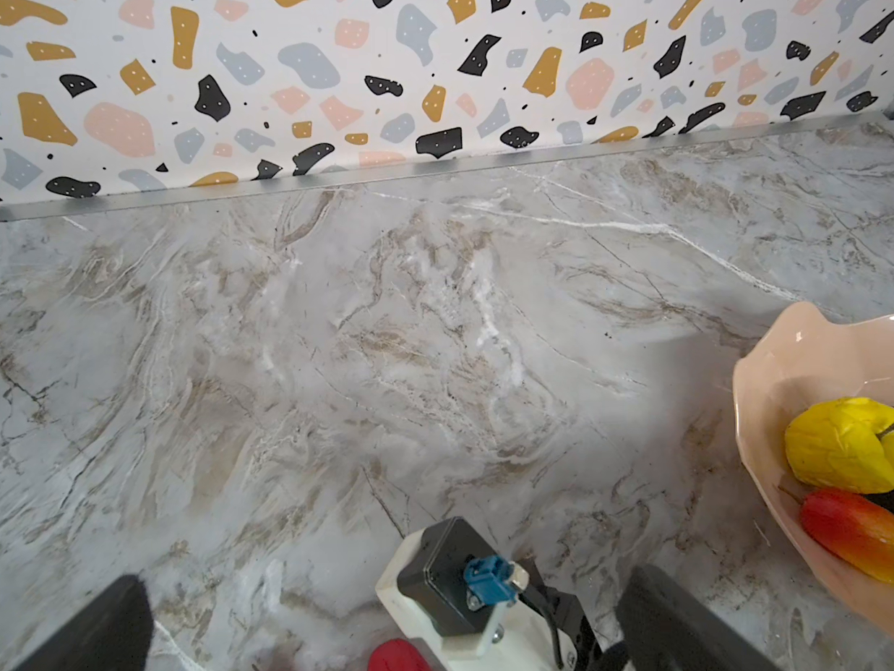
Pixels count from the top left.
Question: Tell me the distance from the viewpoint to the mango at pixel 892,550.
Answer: About 322 mm.

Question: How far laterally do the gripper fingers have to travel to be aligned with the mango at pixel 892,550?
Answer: Should be 342 mm right.

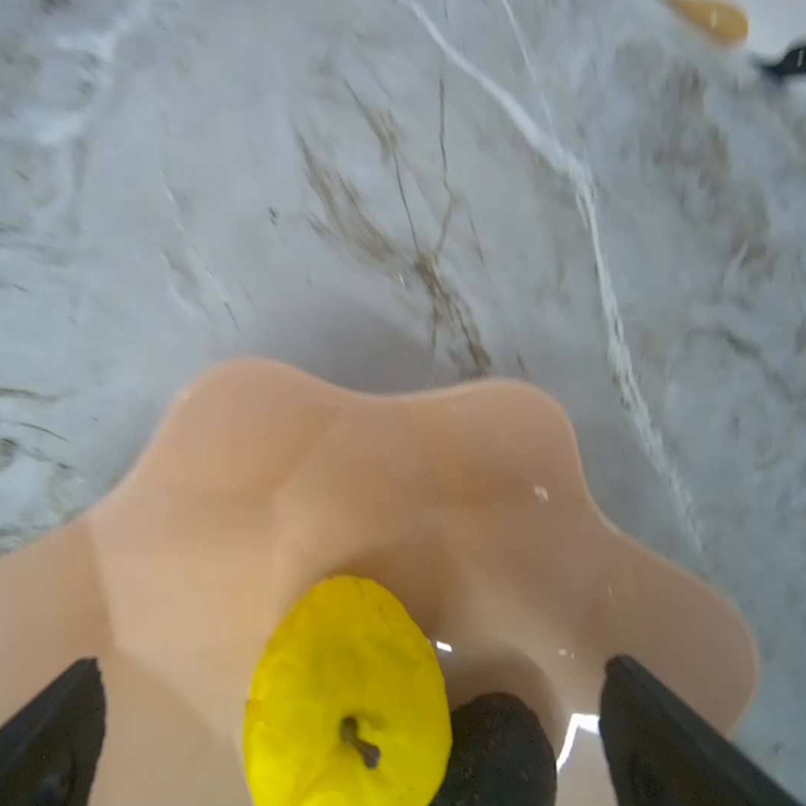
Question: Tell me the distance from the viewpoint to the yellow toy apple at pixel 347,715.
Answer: About 138 mm.

